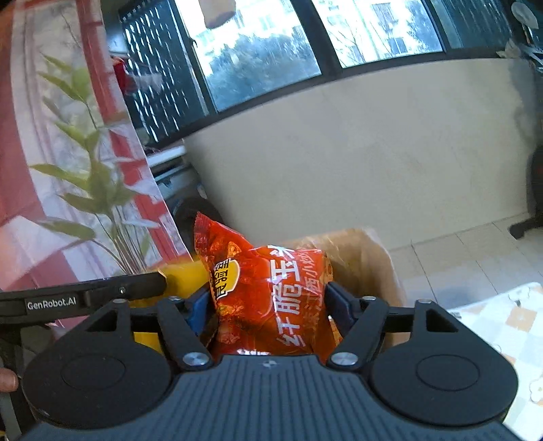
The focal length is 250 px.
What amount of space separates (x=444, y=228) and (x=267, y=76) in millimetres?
1316

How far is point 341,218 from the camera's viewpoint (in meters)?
1.325

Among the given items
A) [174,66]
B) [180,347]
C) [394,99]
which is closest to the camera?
[180,347]

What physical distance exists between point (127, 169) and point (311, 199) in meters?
0.921

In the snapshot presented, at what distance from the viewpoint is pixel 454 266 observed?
1.018 m

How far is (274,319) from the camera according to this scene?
0.112 metres

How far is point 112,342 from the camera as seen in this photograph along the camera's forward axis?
5.6 centimetres

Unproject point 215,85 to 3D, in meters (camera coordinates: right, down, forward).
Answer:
(-0.315, -0.824, 1.324)

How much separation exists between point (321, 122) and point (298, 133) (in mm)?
125

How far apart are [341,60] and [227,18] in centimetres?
64.3

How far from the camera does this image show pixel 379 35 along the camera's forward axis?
988 mm

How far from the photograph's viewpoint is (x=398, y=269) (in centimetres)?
118.6

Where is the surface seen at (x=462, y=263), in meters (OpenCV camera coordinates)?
(0.976, 0.196, 1.000)

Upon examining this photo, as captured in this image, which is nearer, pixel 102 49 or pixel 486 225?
pixel 102 49

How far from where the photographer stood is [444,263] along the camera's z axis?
106.9 centimetres

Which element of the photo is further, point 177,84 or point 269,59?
point 177,84

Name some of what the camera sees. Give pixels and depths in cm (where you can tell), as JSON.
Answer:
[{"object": "checked cloth", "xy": [499, 322]}, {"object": "brown box", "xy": [360, 262], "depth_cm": 23.4}]

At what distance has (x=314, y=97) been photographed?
1.107m
